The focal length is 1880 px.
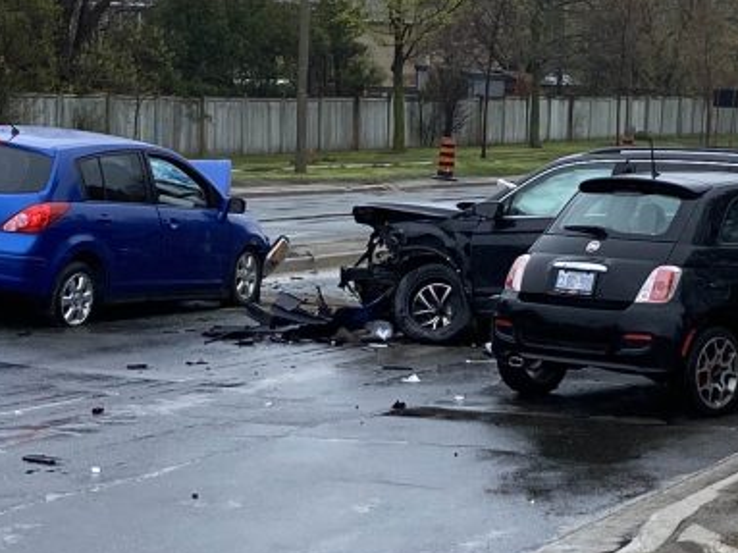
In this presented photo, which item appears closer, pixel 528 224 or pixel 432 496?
pixel 432 496

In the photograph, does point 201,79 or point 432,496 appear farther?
point 201,79

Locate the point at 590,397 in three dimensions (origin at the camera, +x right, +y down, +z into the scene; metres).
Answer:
(1.59, 0.87, 13.39)

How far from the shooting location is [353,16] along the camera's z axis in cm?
6590

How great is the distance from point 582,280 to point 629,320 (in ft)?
1.49

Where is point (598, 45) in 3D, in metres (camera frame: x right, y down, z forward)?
(9.29, -9.38, 76.04)

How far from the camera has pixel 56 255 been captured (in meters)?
15.8

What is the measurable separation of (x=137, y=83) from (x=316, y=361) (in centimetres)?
4353

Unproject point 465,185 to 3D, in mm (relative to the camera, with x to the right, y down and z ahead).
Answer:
(2277, -2140, 44395)

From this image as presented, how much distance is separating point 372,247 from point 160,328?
2013 mm

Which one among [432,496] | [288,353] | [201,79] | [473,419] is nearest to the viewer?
[432,496]

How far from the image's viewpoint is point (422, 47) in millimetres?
70698

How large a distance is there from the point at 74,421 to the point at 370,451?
199 cm

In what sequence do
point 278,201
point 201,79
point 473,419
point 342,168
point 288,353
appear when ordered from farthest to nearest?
1. point 201,79
2. point 342,168
3. point 278,201
4. point 288,353
5. point 473,419

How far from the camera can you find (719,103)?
204 feet

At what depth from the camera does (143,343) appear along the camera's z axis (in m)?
15.5

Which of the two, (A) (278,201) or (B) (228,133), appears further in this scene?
(B) (228,133)

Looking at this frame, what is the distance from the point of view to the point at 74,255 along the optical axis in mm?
16060

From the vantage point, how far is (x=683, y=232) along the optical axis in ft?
40.8

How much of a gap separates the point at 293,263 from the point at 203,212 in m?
3.75

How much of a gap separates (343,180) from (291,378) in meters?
31.1

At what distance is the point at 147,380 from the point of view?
44.3 ft

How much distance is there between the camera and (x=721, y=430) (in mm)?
12085
